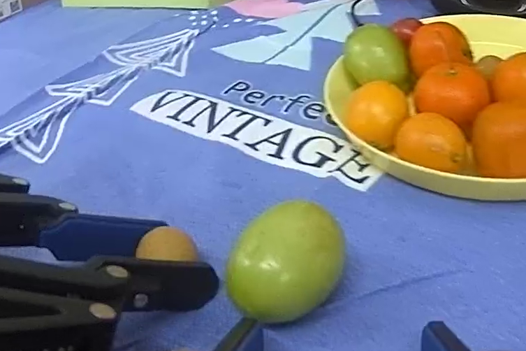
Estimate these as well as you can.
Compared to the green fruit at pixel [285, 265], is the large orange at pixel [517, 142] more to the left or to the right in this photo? Right
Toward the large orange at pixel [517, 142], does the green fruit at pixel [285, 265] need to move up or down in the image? Up
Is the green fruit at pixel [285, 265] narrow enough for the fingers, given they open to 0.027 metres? No
